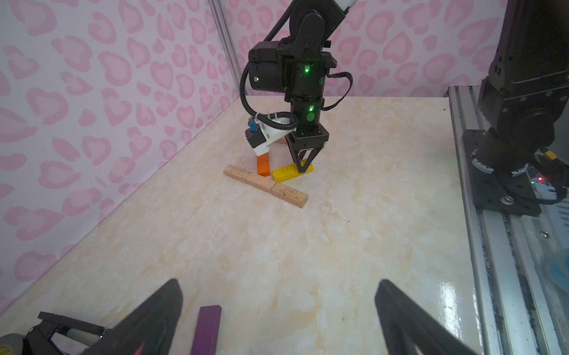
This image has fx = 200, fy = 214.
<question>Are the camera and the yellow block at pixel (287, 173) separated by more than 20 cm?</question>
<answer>Yes</answer>
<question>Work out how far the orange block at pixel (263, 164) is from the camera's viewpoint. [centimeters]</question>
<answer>48.6 cm</answer>
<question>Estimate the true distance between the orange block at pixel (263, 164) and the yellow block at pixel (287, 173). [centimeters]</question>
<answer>7.3 cm</answer>
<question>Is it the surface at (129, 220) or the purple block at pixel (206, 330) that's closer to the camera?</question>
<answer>The purple block at pixel (206, 330)</answer>
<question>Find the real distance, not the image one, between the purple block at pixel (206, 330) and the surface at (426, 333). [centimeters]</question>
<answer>29.4 cm</answer>
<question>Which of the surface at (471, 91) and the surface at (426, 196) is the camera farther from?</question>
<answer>The surface at (471, 91)</answer>
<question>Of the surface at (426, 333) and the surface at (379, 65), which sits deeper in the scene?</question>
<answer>The surface at (379, 65)</answer>
